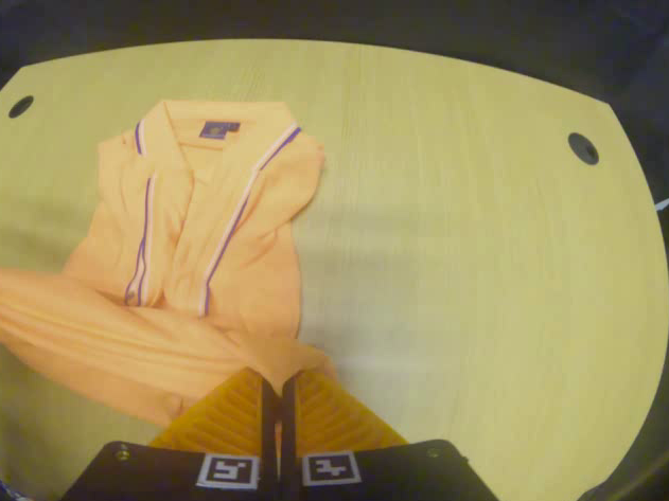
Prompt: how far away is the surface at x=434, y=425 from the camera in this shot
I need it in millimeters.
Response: approximately 228 mm

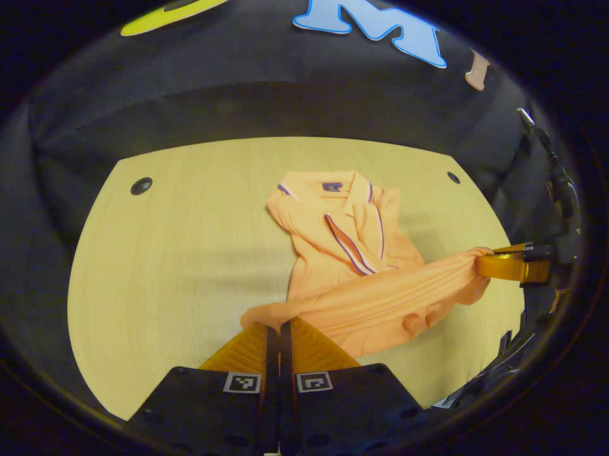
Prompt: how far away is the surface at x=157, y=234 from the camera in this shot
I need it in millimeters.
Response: approximately 319 mm

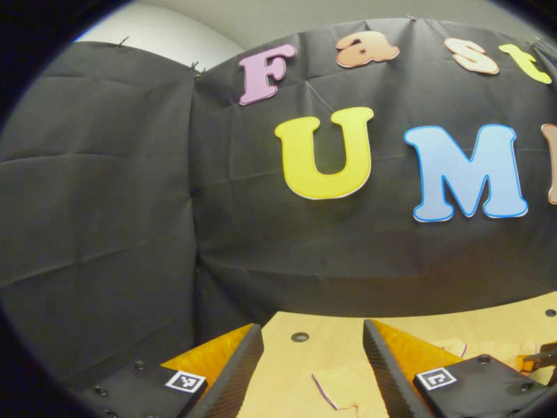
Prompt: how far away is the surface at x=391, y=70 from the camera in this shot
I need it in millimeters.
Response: approximately 619 mm

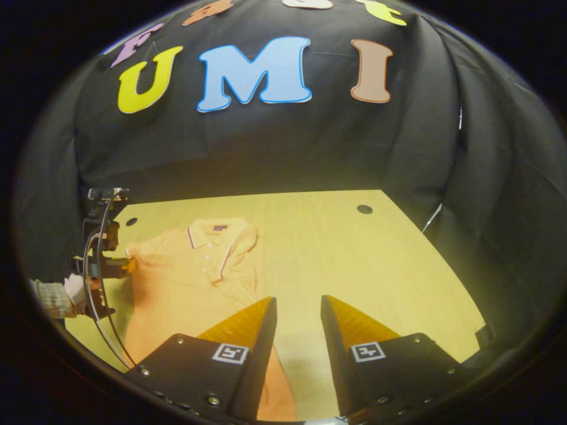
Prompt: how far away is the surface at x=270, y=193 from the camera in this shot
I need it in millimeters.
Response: approximately 696 mm

